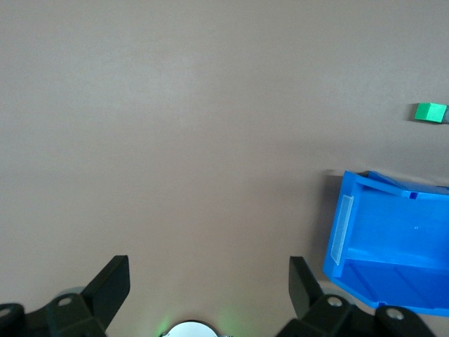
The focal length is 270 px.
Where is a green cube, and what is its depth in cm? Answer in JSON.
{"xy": [428, 111], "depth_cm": 53.8}
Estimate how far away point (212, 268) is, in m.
0.67
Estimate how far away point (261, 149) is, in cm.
60.3
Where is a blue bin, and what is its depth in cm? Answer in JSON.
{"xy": [387, 255], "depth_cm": 64.8}
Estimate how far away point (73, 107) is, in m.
0.60
